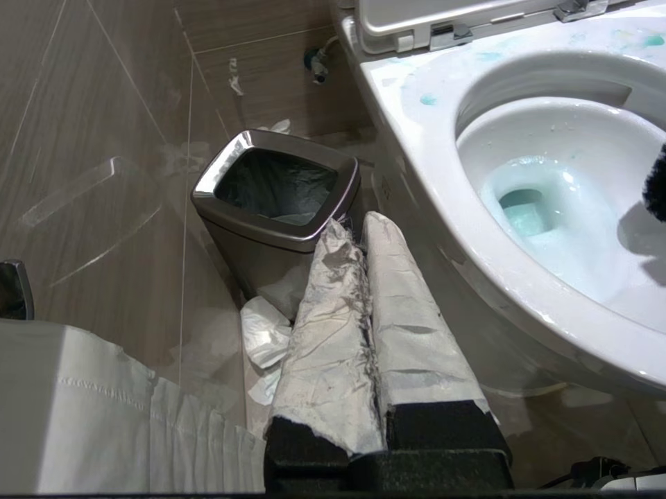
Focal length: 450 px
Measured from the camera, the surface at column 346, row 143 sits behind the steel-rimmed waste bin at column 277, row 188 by 15.0 inches.
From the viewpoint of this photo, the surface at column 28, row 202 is 11.8 inches away.
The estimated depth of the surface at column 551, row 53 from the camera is 21.3 inches.
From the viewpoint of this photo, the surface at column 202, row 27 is 35.5 inches away.
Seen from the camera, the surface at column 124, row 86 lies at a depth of 20.6 inches.
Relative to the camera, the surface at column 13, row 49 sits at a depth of 12.8 inches.
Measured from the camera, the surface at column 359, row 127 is 44.1 inches away.
